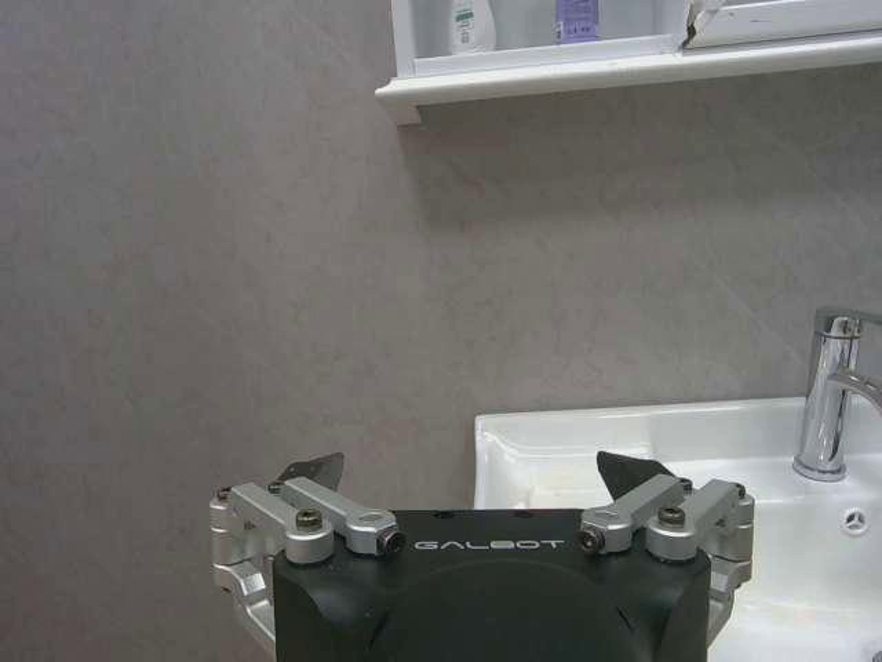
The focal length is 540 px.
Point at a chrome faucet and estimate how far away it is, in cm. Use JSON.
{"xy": [834, 379], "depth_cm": 57.9}
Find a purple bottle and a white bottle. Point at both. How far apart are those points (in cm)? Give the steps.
Purple bottle: at (571, 24), depth ~ 53.5 cm
White bottle: at (473, 26), depth ~ 53.6 cm
Offset in the image plane ~ 9.7 cm
Depth offset = 53.6 - 53.5 = 0.1 cm
Straight-line distance = sqrt(offset in the image plane**2 + depth offset**2) = sqrt(9.7**2 + 0.1**2) = 9.7 cm
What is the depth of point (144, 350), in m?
0.719
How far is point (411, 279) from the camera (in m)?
0.678
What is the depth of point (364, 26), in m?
0.620
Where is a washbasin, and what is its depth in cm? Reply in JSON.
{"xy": [809, 603], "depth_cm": 56.3}
